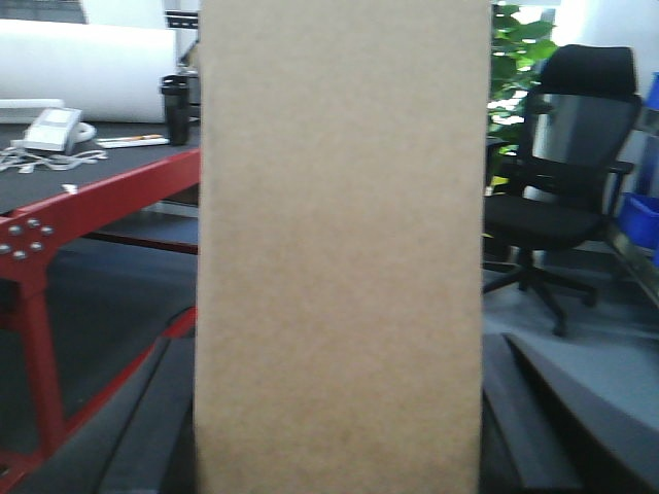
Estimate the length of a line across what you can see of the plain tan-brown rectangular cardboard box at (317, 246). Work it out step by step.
Physical size ≈ 4.5 cm
Opposite edges: (200, 244), (480, 249)
Size in the image = √((480 - 200)² + (249 - 244)²) = 280 px
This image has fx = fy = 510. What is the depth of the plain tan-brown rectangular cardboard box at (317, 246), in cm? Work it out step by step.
Distance = focal length × physical size / size in the image = 510 × 4.5 / 280 = 8.2 cm
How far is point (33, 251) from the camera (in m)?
0.96
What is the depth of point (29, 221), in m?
0.94
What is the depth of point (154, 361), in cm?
9.5
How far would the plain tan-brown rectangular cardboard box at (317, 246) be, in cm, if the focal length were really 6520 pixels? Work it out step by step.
Distance = focal length × physical size / size in the image = 6520 × 4.5 / 280 = 104.8 cm
